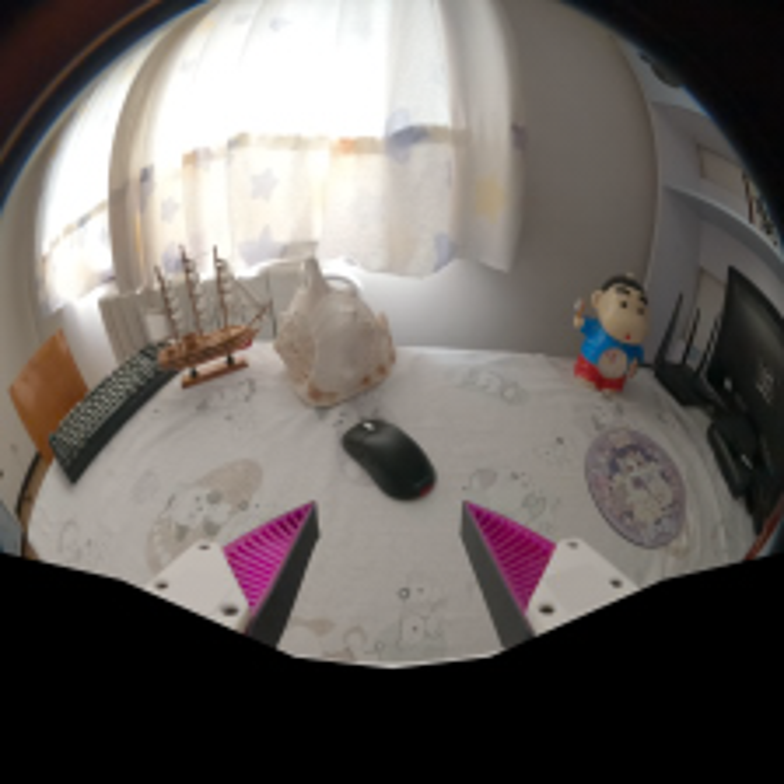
- Quick one: tapping the mouse to move it farther from the doll. left or right side, as seen in the image?
- right
- If the image were flipped left-to-right, on which side of the mouse would the doll be, right or left?
- left
